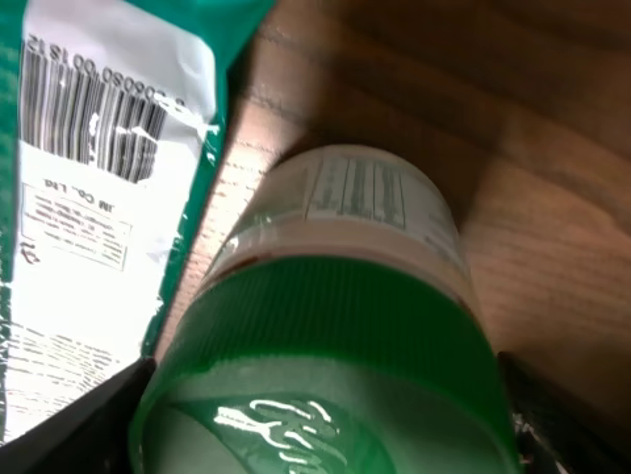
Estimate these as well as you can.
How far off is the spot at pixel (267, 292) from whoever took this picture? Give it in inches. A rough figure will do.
3 inches
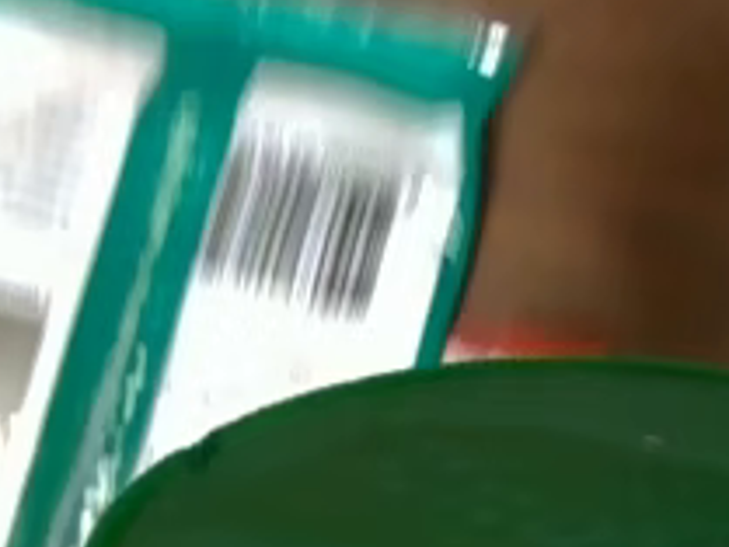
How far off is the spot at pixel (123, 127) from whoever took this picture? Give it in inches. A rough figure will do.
10 inches
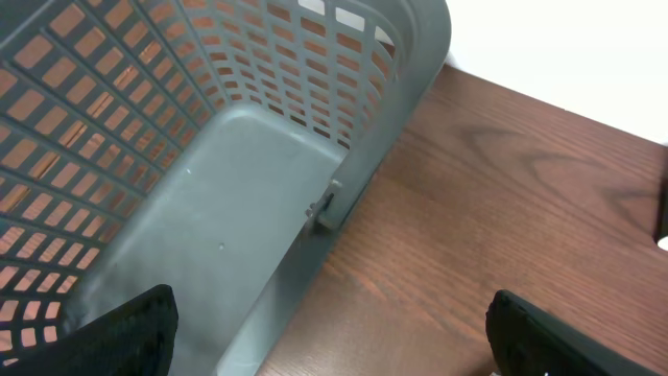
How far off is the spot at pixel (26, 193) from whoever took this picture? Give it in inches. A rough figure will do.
12 inches
